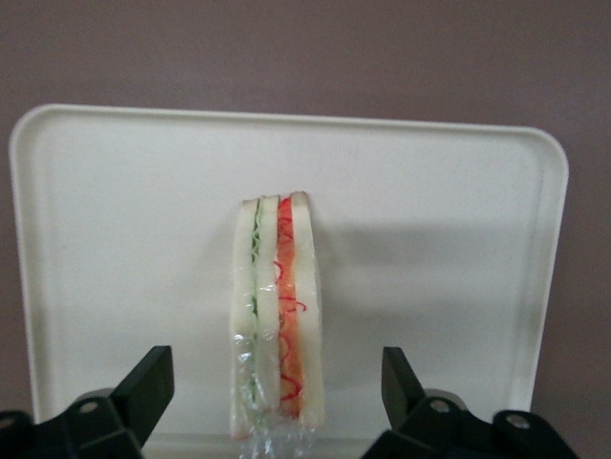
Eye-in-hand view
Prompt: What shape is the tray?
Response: It is a rectangle with rounded corners.

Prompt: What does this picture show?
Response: It shows a plastic-wrapped sandwich on a light-coloured tray, seen from above between two black gripper fingers.

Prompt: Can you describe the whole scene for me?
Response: A sandwich in clear plastic wrap rests on a pale, off-white tray, with its white bread and its green and reddish-orange fillings showing. The tray sits on a plain brownish surface. Two black gripper fingers reach in from the bottom corners of the view.

Prompt: Which is closer to the gripper's fingertips, the tray located at x=124, y=240 or the wrapped sandwich located at x=276, y=315?
Response: the wrapped sandwich

